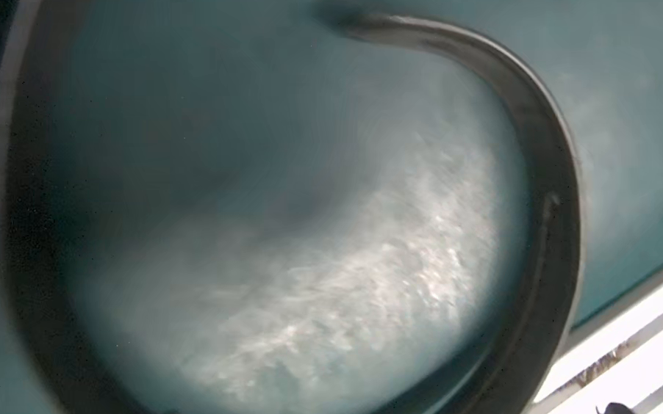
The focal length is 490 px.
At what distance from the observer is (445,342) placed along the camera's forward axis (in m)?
0.20

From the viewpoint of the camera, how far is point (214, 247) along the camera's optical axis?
18.5cm

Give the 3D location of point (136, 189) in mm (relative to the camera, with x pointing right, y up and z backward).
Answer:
(-67, 6, -179)

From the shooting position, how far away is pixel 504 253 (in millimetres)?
198

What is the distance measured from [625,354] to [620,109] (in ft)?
0.33

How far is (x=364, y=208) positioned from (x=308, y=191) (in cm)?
2.2

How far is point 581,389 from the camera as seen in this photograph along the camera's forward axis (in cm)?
21.1

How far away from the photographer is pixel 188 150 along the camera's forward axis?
0.18 m

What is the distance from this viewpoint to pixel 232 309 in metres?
0.19

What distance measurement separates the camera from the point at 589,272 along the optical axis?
20.4 cm

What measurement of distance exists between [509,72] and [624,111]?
0.202 ft

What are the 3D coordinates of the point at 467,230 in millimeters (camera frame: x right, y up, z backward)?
(55, -8, -194)

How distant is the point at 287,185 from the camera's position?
0.604 feet

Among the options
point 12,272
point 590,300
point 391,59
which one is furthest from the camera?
point 590,300

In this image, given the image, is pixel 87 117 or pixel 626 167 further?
pixel 626 167

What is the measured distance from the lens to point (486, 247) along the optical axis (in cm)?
19.6

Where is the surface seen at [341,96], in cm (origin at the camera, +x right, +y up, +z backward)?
(0.4, 3.9, -18.1)

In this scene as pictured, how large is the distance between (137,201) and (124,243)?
1.5 centimetres

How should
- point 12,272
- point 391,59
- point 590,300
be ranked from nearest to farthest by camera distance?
point 12,272
point 391,59
point 590,300

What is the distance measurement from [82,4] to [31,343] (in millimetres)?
102

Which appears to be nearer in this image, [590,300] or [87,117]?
[87,117]

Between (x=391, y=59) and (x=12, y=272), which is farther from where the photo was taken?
(x=391, y=59)

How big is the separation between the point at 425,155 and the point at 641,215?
0.331 feet
